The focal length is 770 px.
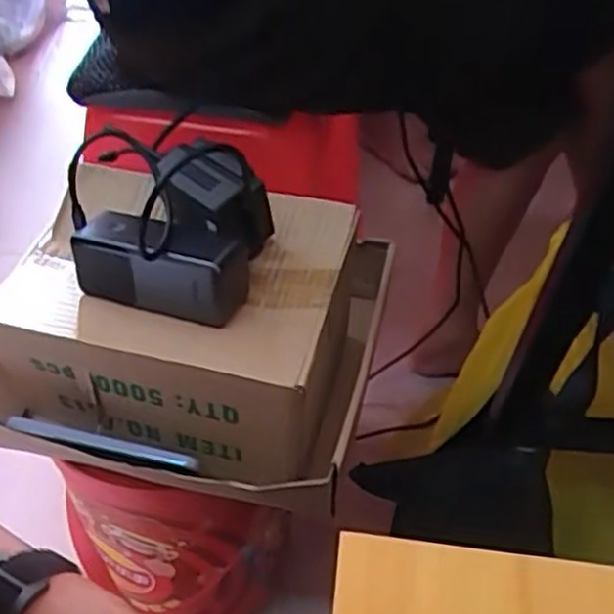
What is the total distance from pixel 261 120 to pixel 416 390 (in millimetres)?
522

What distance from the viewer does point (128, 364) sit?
54.1cm

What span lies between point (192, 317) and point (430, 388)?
637mm

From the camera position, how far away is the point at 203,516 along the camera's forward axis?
0.673m

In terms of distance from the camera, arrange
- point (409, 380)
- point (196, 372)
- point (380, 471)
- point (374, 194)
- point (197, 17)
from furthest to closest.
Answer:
point (374, 194), point (409, 380), point (380, 471), point (197, 17), point (196, 372)

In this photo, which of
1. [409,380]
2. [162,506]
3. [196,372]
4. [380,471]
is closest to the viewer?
[196,372]

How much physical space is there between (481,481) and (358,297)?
0.715ft

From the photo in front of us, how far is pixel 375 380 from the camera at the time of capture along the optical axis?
3.865ft

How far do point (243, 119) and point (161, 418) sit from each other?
0.318 m

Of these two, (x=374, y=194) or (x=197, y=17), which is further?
(x=374, y=194)

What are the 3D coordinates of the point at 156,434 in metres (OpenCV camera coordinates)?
(-0.121, 0.103, 0.601)

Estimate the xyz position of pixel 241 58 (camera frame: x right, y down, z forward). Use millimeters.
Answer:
(-62, -223, 729)

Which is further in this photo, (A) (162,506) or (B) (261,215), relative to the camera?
(A) (162,506)

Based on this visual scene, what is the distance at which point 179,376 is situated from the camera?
1.757 ft

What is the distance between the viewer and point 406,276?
1106mm

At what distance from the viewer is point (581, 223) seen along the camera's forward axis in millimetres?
652

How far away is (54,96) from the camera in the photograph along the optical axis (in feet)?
5.756

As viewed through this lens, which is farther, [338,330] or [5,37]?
[5,37]

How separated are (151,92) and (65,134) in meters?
1.000

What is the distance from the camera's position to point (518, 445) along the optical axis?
728 mm

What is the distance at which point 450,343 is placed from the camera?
1114mm

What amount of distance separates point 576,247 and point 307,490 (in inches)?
11.84

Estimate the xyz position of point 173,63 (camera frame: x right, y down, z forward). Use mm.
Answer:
(-125, -223, 737)
